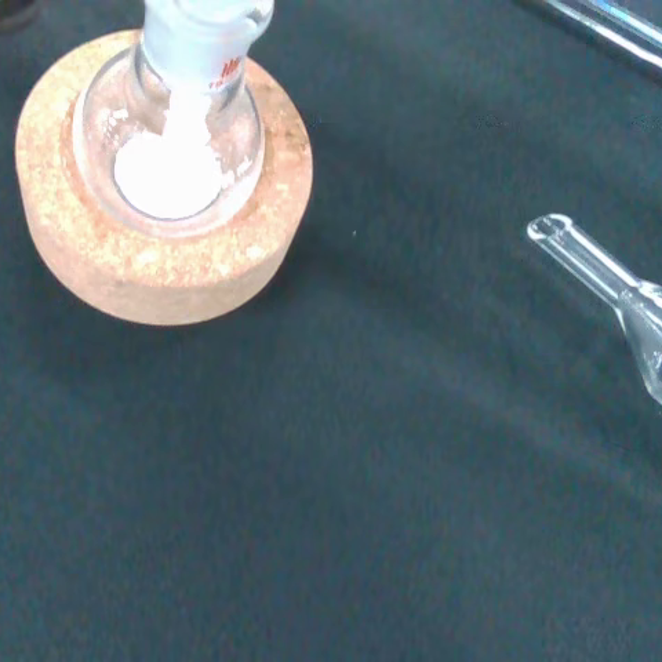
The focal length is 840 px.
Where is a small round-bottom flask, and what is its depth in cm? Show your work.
Pixel: (168, 131)
Edges: (74, 109), (259, 120)
Size in pixels = √((259 - 74)² + (120 - 109)²) = 185 px
Real size ≈ 4.7 cm
Depth = focal length × real size / size in pixels = 840 × 4.7 / 185 = 21.3 cm
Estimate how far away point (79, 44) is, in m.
0.27
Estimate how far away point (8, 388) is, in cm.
22.5
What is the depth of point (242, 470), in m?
0.23
